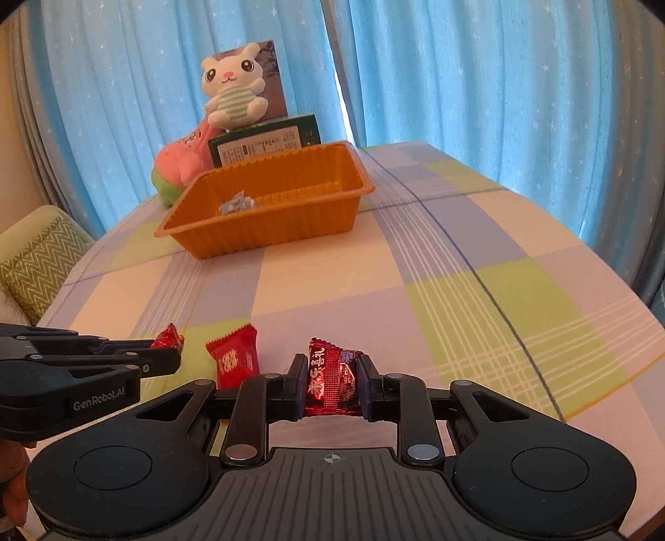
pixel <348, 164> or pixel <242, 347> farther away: pixel <348, 164>
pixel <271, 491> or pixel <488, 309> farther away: pixel <488, 309>
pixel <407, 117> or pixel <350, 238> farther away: pixel <407, 117>
